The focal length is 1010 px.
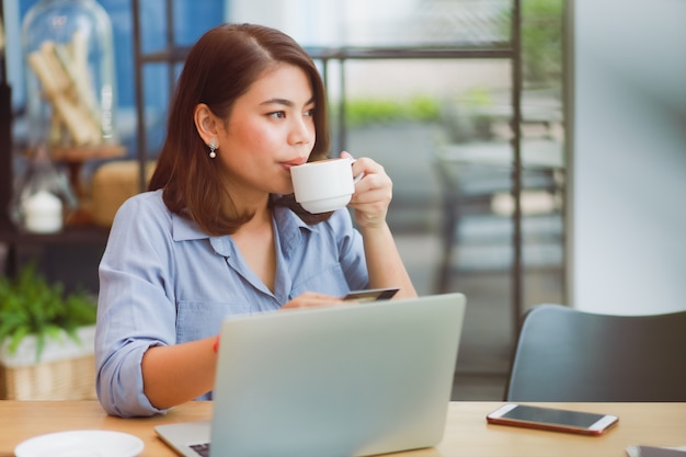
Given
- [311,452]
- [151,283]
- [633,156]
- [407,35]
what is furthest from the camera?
[407,35]

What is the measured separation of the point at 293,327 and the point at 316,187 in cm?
57

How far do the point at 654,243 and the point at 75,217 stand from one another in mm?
1859

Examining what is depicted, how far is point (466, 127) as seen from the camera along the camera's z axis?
3951 mm

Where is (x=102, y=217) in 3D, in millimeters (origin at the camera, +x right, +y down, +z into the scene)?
(-784, -36, 3279)

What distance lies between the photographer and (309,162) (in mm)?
1766

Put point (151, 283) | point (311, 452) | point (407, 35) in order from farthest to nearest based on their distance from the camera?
point (407, 35)
point (151, 283)
point (311, 452)

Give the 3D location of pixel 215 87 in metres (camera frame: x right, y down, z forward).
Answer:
(-0.22, -0.24, 1.72)

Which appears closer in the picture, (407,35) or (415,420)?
(415,420)

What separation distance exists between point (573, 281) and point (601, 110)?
1.77 ft

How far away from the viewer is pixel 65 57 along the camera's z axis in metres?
3.22

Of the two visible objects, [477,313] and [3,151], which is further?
[477,313]

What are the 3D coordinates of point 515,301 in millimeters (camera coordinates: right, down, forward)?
(576, 245, 3354)

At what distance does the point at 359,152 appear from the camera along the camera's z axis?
388 cm

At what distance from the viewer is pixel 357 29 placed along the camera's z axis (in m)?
3.77

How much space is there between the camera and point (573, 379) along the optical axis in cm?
186

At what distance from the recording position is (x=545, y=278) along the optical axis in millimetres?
3988

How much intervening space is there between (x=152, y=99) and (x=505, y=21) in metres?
1.30

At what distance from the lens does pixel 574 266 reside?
314 centimetres

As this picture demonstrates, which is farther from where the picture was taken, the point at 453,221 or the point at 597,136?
the point at 453,221

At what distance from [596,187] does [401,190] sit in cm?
108

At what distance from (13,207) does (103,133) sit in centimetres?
41

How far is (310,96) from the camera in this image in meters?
1.74
